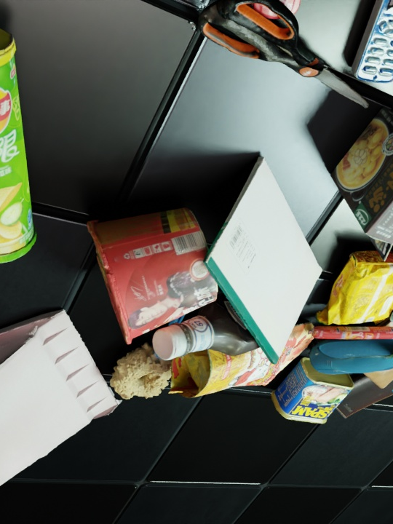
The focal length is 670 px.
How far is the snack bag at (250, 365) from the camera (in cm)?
90.7
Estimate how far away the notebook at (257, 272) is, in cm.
77.4
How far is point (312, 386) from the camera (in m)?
1.002
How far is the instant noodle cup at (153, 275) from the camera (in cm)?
72.1
